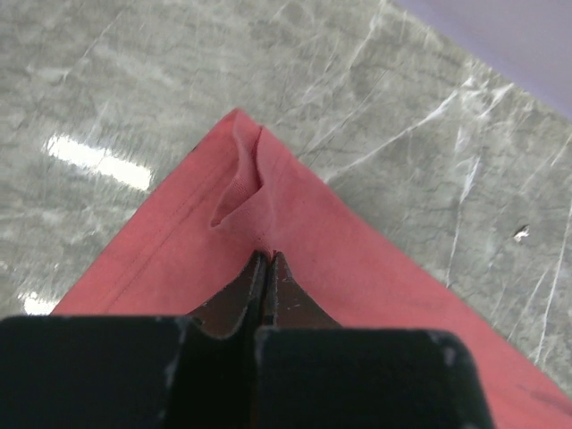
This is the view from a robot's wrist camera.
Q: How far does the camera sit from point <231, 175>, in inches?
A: It's about 7.3 inches away.
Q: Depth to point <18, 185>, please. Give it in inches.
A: About 6.3 inches from the camera.
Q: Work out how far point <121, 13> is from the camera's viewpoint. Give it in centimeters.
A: Depth: 16.6 centimeters.
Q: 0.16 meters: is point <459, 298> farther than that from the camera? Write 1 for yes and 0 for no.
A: 1
